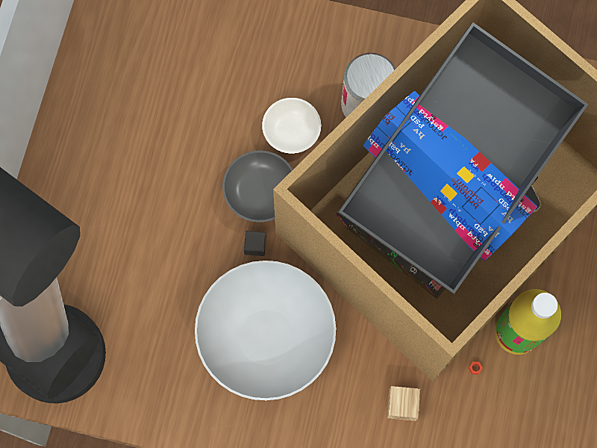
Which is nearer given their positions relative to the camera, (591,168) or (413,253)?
(413,253)

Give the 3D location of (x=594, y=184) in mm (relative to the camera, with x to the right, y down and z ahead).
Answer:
(422, -56, 1728)

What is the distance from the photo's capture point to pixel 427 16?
254.8cm

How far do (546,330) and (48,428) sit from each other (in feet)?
3.722

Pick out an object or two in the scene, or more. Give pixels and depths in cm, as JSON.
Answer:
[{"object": "box", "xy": [451, 175], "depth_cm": 149.2}, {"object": "bin", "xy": [494, 123], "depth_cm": 153.4}]

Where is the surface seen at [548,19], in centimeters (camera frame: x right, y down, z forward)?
(52.6, -43.1, 254.7)

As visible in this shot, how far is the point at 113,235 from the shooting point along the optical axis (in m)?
1.710

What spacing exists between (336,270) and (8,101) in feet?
1.612

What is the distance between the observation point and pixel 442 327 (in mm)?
1675

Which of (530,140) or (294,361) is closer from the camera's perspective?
(530,140)

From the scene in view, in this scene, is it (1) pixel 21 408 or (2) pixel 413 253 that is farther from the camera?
(1) pixel 21 408

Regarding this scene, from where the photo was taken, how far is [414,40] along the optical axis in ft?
5.866

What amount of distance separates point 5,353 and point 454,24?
70.8 cm

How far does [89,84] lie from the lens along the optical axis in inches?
69.64

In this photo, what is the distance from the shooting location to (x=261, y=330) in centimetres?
167.2

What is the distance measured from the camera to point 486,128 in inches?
60.39

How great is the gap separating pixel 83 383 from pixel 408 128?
55.1 centimetres

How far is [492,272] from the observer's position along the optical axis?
1.695 m
